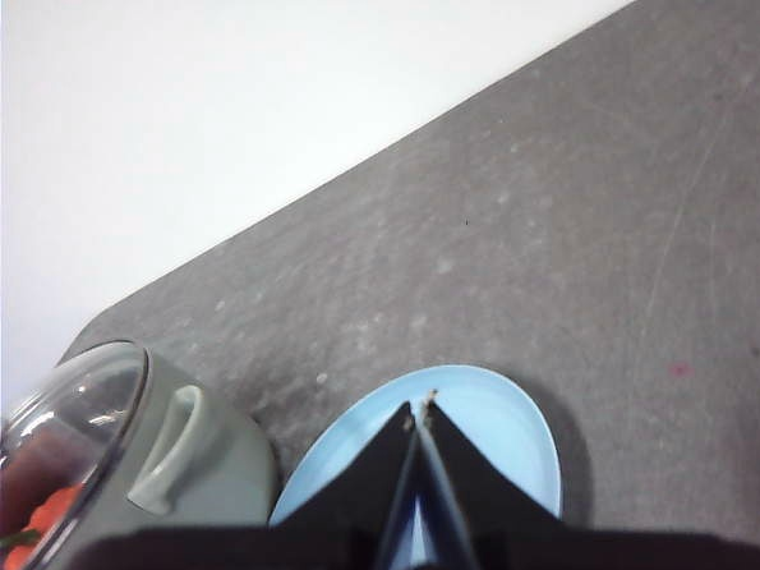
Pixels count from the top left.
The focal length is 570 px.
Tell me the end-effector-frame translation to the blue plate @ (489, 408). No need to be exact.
The gripper should go 2 in to the right, 5 in down and 8 in forward.
